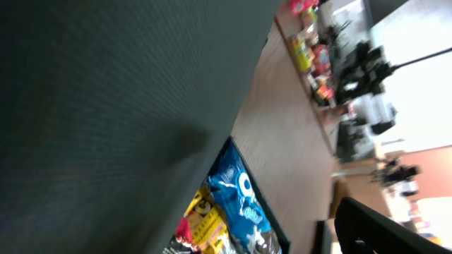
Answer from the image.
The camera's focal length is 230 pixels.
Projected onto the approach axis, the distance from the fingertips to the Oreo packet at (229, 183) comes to 104 mm.
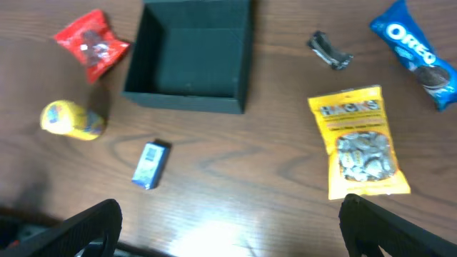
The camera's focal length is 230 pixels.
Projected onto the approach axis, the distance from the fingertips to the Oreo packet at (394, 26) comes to 336 mm.
